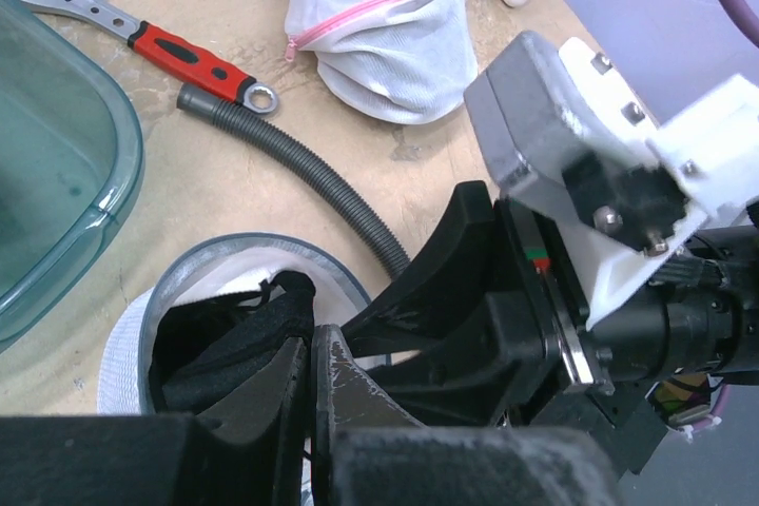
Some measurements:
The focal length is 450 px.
- the black hose at (x=225, y=115) side relative to gripper (left/right): left
- range to the black hose at (x=225, y=115): 0.38 m
- axial distance tip to the red-handled wrench: 0.31 m
- the red-handled wrench L/R: left
